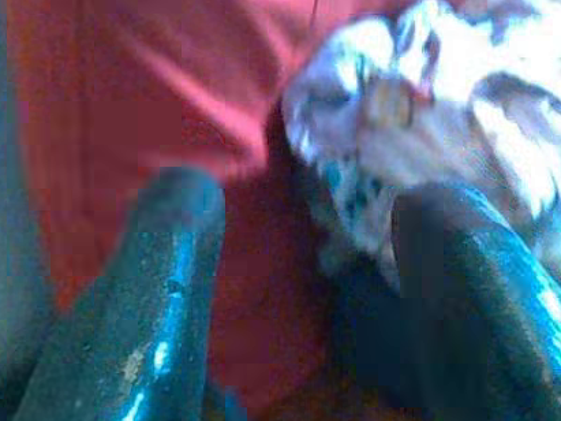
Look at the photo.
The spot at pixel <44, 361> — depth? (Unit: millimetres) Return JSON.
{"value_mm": 63}
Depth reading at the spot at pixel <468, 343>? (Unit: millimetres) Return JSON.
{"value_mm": 70}
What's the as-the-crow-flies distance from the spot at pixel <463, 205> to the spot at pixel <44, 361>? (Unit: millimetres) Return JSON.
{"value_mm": 60}
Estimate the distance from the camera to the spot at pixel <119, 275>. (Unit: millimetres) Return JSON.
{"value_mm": 68}
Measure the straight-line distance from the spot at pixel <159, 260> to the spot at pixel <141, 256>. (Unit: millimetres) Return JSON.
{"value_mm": 3}
